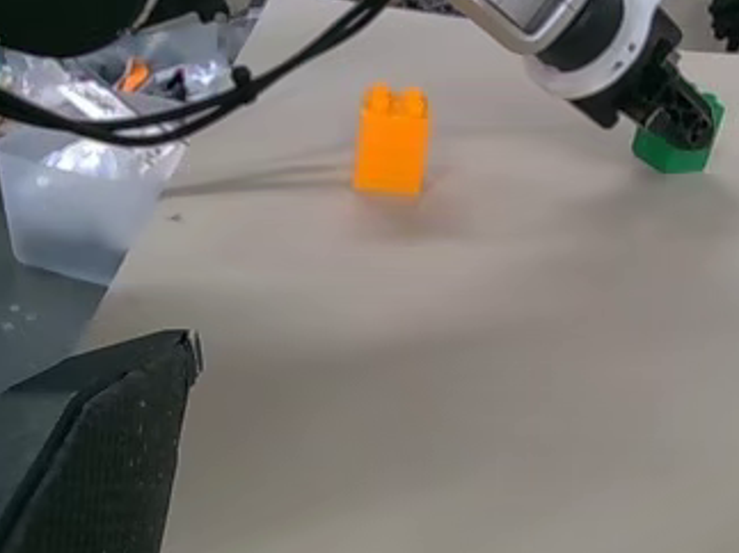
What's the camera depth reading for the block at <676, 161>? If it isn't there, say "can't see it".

Roughly 471 millimeters from the viewpoint.

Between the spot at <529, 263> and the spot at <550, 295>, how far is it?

~24 millimeters

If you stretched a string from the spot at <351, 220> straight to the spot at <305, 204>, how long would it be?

It comes to 23 millimeters.

